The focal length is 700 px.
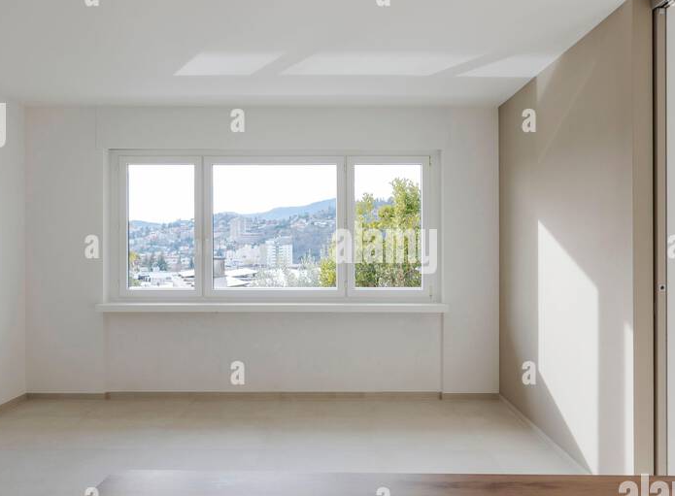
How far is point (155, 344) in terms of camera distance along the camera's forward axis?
6.19 m

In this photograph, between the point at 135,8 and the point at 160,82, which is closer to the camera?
the point at 135,8

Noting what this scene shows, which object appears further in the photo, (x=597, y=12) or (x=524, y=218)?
(x=524, y=218)

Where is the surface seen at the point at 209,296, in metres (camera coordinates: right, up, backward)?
(-1.13, -0.44, -6.29)

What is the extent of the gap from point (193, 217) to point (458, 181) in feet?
7.74

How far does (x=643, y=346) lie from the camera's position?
3335 millimetres

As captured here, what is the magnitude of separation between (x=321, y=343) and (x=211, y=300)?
1061 millimetres

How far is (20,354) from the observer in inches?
240

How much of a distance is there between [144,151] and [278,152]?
118 centimetres

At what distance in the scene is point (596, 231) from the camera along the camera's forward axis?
12.8 feet

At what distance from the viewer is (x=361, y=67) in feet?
15.9

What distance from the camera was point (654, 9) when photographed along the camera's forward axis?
3426 millimetres

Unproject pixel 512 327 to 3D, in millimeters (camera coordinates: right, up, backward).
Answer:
(1447, -660, -5660)

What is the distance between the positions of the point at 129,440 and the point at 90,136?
8.98 feet

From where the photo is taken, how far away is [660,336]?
10.8 ft

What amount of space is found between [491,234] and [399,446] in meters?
2.27

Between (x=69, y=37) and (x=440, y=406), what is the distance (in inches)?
151

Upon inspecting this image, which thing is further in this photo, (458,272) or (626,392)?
(458,272)

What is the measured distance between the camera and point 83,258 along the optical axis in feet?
20.3

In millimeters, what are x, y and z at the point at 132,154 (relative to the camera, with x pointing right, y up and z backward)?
(-1779, 803, -6336)

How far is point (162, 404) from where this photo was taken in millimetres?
5982
